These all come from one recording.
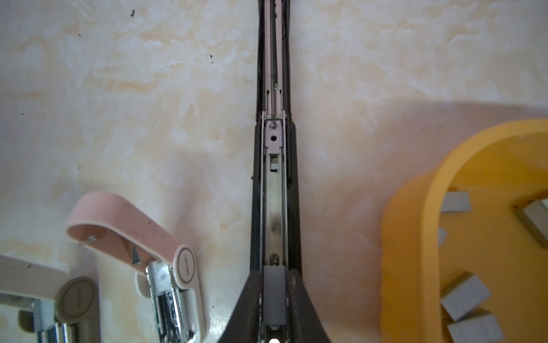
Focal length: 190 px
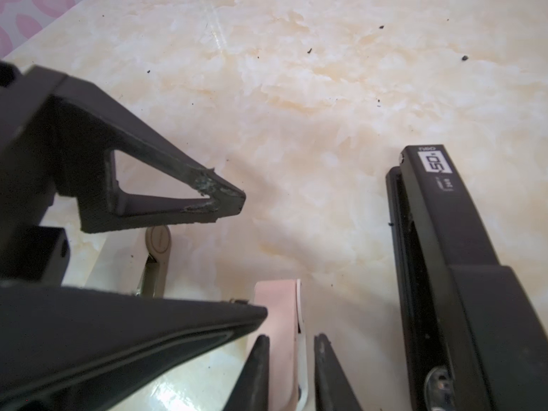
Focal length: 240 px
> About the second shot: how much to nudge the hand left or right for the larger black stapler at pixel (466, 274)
2.9 inches to the right
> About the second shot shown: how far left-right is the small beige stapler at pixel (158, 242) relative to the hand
3.6 inches to the left
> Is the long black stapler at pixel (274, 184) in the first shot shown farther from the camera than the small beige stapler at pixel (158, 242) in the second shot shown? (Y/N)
N
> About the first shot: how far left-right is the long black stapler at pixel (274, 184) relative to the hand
0.1 inches to the right
